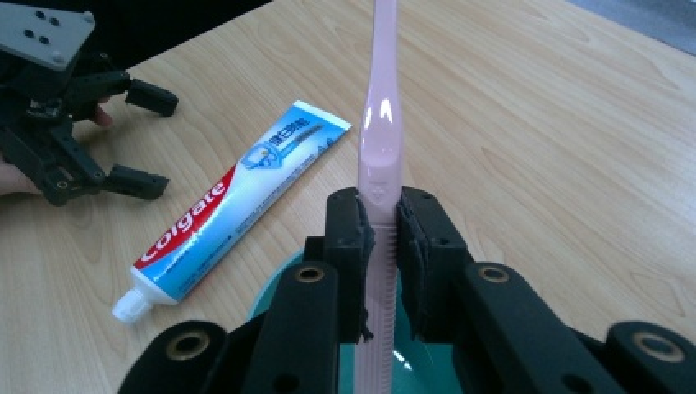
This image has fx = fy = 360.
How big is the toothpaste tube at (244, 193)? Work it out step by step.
Physical size ~ 21.0 cm
Edge pixels: (119, 319), (326, 113)
Apparent size = sqrt((326 - 119)**2 + (319 - 113)**2) = 292 px
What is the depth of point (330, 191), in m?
0.275
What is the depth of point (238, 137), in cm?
31.7
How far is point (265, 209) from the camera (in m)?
0.260
